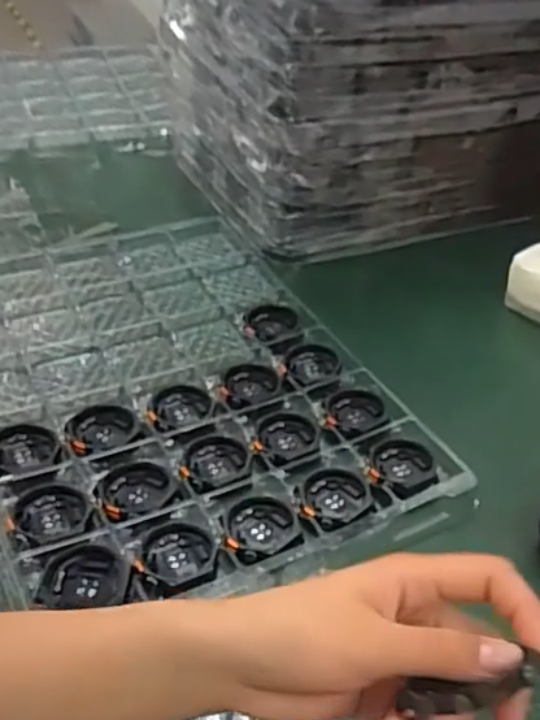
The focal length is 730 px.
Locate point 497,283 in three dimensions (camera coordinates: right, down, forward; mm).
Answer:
(233, -73, 743)

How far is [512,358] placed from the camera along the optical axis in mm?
690

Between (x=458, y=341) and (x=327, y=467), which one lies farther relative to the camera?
(x=458, y=341)

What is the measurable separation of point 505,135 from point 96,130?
0.506 meters

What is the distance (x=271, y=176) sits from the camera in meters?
0.748

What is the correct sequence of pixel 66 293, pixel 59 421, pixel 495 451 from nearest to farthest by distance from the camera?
pixel 59 421, pixel 495 451, pixel 66 293

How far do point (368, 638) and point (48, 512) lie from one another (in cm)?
29.5

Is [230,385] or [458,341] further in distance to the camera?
[458,341]

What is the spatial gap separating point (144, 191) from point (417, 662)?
82.8 centimetres

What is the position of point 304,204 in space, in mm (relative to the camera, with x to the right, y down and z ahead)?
(38, -145, 751)

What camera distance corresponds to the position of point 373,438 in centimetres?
53.8

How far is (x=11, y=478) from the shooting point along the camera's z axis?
1.669 ft

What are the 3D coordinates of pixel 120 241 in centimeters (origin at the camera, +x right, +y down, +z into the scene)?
(-14.3, -11.0, 77.8)

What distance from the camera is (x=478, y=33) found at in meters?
0.716

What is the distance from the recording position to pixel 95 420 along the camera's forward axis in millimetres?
570

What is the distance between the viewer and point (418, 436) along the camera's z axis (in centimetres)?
54.0

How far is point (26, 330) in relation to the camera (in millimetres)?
670

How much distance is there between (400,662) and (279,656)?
1.80 inches

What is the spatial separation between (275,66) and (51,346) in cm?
30.6

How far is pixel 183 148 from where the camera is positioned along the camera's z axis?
0.947 meters

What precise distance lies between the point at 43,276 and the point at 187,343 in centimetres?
16.5

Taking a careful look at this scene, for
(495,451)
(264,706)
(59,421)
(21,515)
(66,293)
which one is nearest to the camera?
(264,706)

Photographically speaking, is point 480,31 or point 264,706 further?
point 480,31
